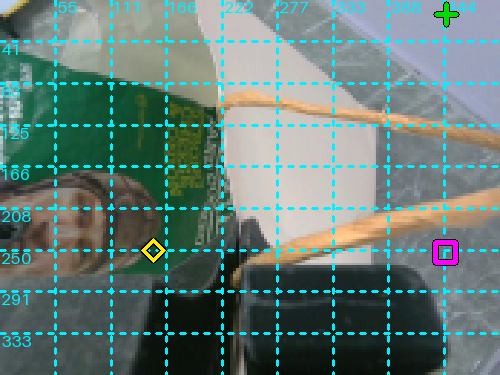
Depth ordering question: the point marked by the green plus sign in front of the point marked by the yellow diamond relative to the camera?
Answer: No.
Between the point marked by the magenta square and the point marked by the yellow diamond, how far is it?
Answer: 403 mm.
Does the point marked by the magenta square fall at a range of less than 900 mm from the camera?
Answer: Yes.
